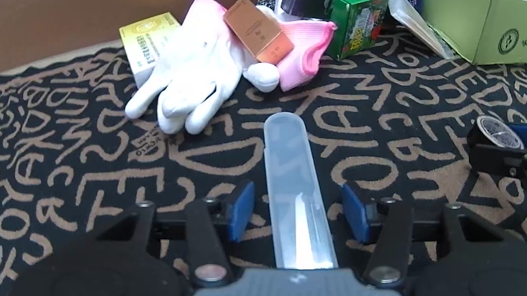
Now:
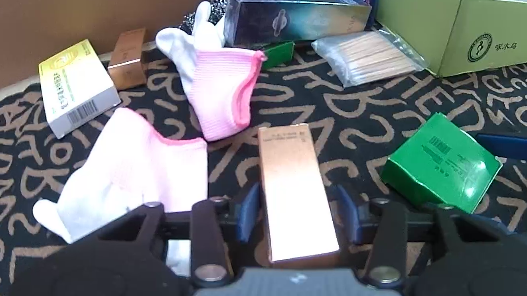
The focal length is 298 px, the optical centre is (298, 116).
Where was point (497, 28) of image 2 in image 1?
[523, 25]
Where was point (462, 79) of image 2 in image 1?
[493, 68]
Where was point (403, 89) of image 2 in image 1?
[445, 70]
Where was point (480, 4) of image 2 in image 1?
[508, 2]
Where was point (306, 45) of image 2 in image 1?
hidden
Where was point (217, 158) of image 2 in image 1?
[296, 105]
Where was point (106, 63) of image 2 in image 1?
hidden
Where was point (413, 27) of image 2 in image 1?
[453, 23]
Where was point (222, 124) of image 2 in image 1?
[304, 76]
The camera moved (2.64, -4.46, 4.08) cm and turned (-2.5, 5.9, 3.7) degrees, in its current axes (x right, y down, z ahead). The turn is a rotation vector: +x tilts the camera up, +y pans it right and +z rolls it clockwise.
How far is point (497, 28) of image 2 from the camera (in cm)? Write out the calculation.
In image 1: (523, 25)
Lens distortion: too large to triangulate
Depth ≈ 23.3 cm
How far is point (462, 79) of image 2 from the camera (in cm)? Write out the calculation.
In image 1: (493, 68)
Lens distortion: too large to triangulate
Depth ≈ 26.2 cm
